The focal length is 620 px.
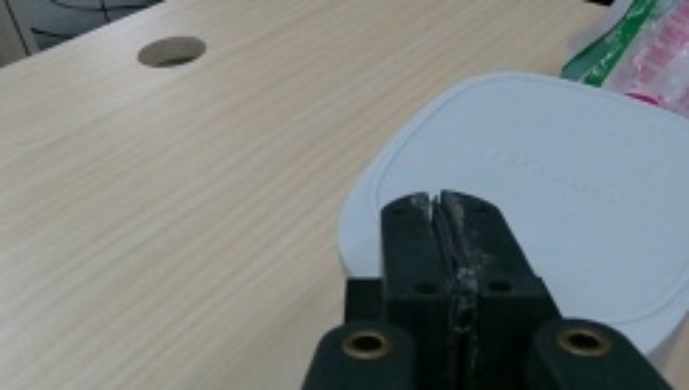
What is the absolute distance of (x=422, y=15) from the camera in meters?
0.498

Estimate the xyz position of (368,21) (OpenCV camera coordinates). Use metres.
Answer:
(0.020, -0.139, 0.493)

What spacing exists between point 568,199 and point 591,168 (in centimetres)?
1.4

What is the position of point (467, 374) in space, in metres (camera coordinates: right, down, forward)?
(0.017, 0.024, 0.082)

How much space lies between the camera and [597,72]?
331 millimetres

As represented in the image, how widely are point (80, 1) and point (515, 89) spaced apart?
75.91 inches

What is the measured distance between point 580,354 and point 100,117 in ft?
1.266

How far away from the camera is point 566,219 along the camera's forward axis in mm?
132

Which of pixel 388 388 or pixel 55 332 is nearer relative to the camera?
pixel 388 388

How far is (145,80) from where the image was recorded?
437 mm

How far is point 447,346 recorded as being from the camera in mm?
81

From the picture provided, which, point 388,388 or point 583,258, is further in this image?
point 583,258

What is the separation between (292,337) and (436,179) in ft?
0.413

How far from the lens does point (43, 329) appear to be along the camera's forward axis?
0.267 m

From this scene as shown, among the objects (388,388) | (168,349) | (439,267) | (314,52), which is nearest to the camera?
(388,388)

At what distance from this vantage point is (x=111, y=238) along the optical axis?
0.308 meters

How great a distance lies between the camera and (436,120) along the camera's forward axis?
166mm

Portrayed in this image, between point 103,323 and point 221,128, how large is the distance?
151mm

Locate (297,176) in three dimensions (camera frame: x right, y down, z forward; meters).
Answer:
(-0.025, -0.010, 0.337)

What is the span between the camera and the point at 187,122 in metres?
0.388

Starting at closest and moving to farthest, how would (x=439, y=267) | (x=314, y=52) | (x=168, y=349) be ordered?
(x=439, y=267), (x=168, y=349), (x=314, y=52)

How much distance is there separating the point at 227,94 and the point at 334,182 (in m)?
0.125
